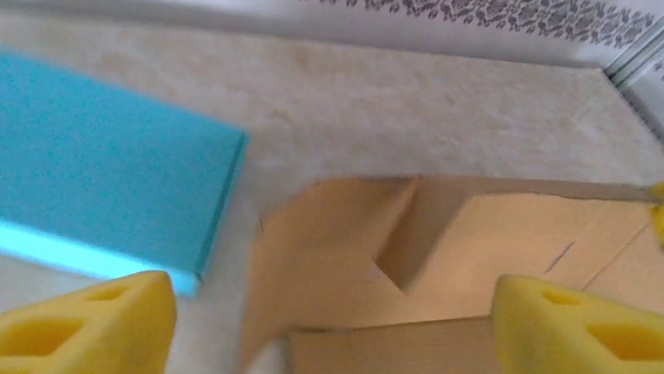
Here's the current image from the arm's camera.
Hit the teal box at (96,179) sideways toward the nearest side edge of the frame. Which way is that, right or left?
left
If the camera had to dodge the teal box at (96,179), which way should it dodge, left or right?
right
